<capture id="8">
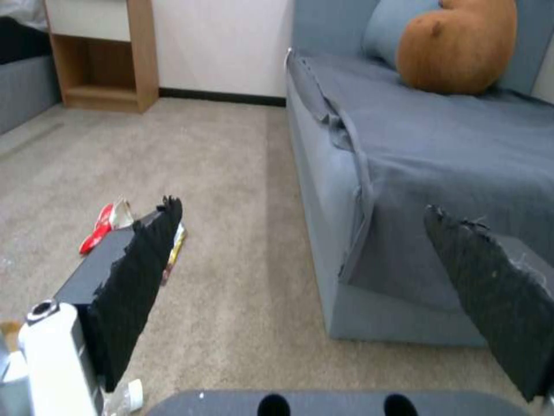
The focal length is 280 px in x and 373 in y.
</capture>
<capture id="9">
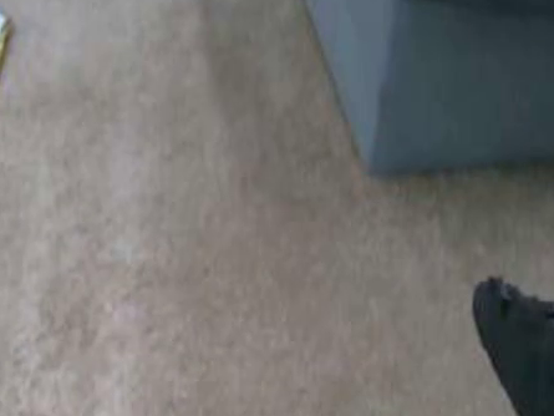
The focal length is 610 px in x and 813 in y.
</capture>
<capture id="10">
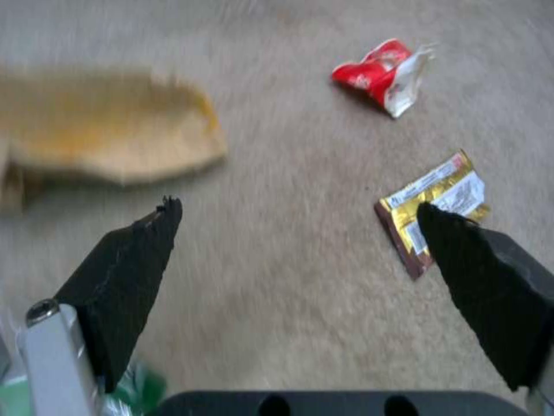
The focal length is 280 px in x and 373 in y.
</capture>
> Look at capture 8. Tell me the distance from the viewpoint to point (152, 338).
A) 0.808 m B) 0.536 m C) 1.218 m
B
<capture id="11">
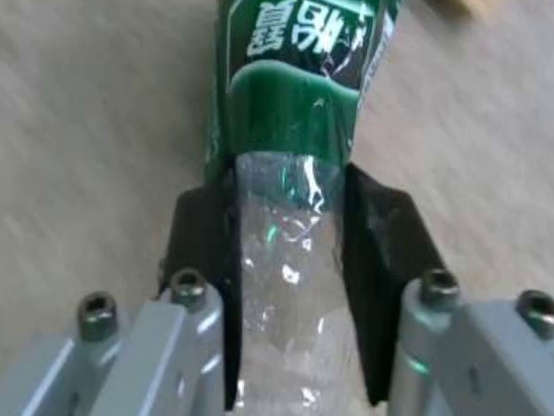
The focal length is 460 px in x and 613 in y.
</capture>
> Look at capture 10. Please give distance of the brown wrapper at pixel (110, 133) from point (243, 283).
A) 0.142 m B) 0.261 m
A
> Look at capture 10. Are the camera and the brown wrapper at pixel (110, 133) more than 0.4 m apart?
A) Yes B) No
B
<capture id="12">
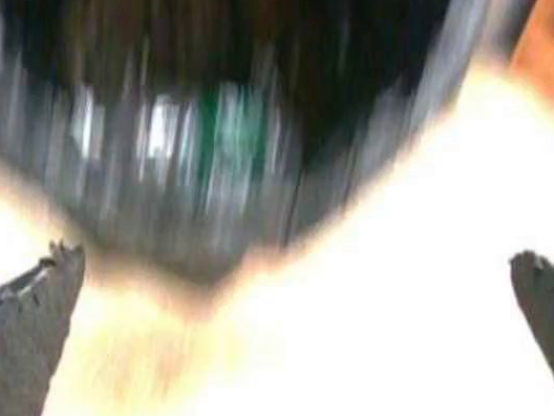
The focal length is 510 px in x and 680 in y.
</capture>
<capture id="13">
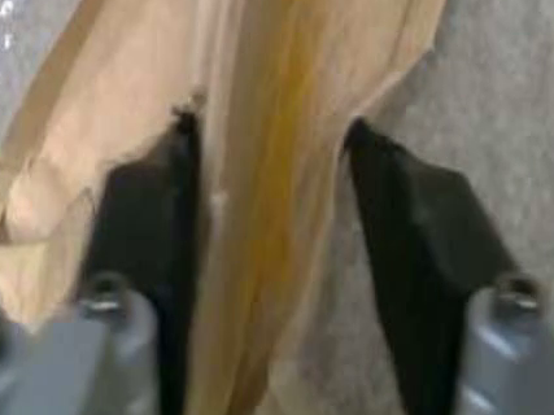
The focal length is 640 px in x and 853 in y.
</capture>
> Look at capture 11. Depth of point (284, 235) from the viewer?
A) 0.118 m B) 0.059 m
A
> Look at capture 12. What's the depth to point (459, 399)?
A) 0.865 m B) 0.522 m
B
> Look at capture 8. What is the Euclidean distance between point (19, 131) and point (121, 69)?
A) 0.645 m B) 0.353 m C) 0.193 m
A
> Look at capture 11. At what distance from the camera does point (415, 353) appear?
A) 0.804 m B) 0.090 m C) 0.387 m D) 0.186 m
B
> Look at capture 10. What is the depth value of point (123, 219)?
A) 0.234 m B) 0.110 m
A
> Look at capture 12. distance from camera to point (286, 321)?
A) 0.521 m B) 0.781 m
A
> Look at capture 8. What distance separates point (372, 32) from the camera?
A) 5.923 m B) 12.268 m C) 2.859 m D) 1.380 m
D
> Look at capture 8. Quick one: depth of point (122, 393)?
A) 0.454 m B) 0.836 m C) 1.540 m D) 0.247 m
A
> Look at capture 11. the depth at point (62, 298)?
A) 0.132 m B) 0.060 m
A
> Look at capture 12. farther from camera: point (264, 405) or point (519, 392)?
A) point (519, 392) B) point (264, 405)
A
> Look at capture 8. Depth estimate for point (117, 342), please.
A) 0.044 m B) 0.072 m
B
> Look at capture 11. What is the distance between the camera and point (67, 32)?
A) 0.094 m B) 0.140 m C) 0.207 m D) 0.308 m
B
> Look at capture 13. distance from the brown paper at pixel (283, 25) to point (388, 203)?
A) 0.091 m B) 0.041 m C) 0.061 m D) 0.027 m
B
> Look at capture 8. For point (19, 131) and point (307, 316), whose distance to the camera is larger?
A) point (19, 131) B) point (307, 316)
A
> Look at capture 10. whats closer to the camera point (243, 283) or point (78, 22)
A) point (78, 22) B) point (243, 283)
B
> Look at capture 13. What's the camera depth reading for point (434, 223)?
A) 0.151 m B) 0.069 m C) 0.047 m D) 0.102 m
D
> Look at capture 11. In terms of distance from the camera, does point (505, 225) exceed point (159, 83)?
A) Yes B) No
A
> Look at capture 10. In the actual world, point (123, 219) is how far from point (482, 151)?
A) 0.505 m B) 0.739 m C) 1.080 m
A
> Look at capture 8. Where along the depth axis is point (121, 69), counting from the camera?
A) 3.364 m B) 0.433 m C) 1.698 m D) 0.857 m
C
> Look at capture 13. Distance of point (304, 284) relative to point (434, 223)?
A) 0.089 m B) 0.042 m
B
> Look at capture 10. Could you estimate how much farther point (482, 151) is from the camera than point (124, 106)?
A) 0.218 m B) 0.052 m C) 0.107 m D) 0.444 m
A
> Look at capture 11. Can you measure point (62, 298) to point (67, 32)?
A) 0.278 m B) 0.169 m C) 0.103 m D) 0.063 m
D
